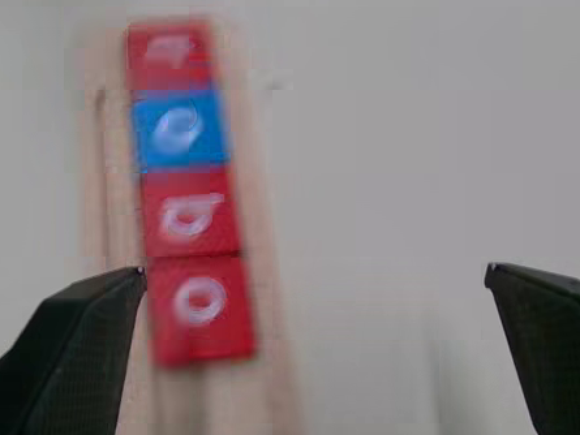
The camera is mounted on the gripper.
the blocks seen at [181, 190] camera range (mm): 168
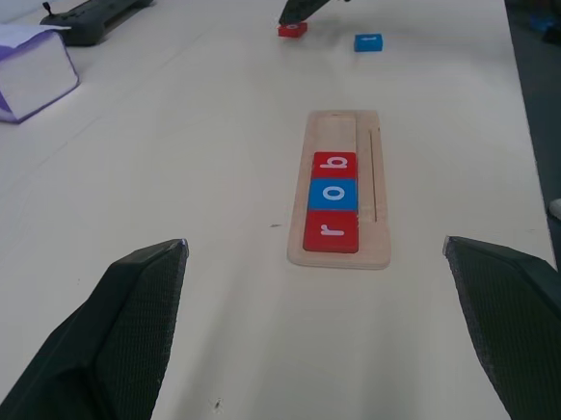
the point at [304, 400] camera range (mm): 170
